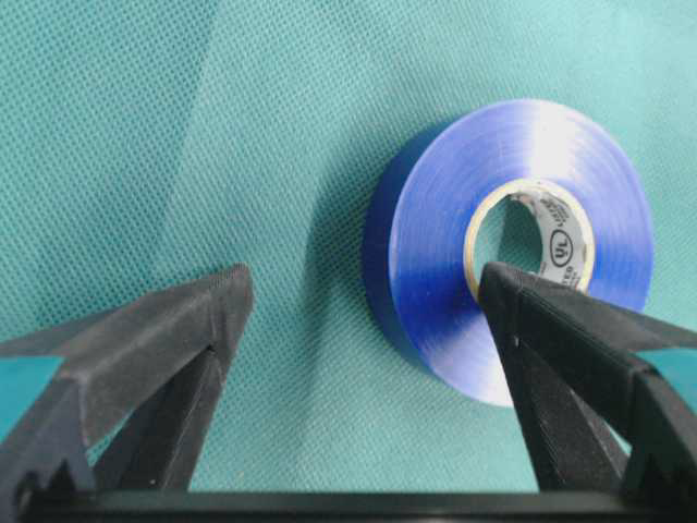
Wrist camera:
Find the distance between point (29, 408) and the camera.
Roughly 9.0 cm from the viewpoint.
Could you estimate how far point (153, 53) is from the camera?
I'd say 15.3 cm.
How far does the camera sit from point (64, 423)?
Somewhere near 9.0 cm.
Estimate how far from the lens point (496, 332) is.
It's 15.5 cm away.
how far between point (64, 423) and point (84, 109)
approx 8.3 cm
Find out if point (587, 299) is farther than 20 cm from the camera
No
